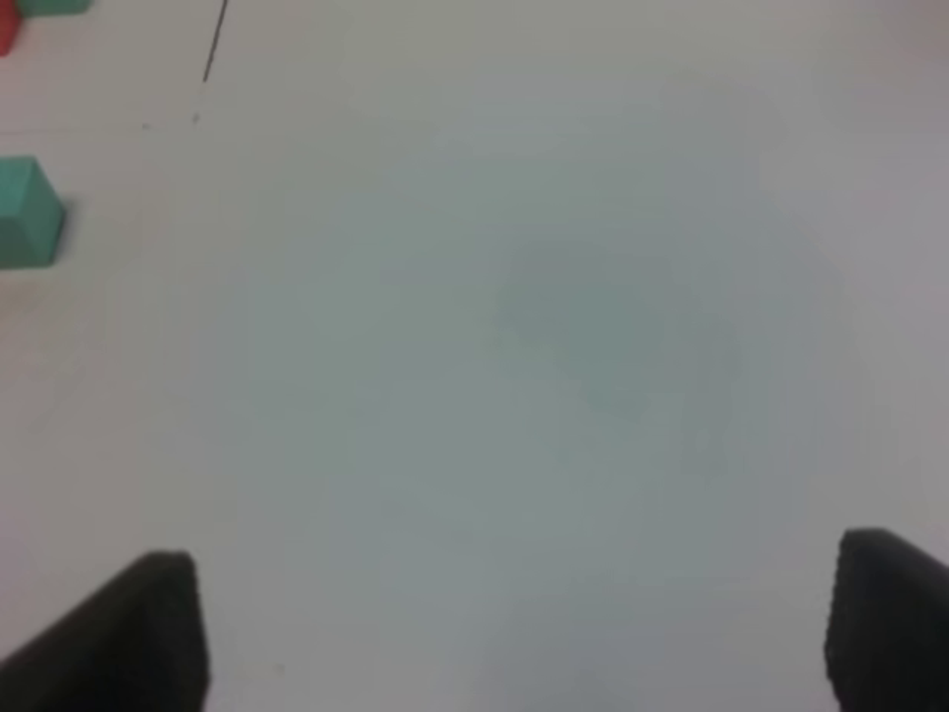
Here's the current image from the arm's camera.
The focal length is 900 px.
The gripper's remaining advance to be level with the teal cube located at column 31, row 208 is 34.2cm.
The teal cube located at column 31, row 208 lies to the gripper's left.
